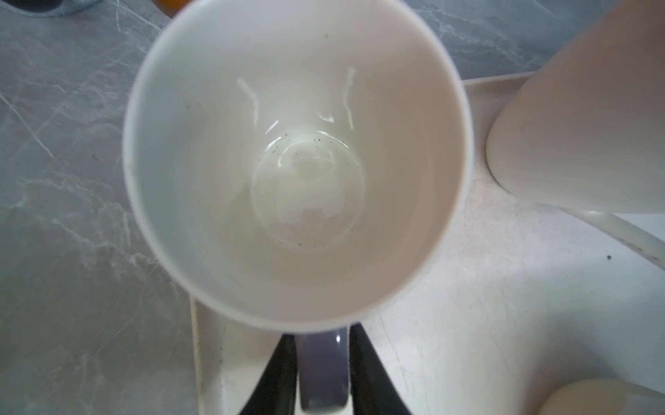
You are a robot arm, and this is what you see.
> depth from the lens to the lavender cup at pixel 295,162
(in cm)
12.7 centimetres
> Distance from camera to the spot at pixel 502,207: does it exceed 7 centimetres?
Yes
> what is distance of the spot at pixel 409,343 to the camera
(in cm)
13.6 centimetres
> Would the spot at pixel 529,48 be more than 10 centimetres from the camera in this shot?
Yes
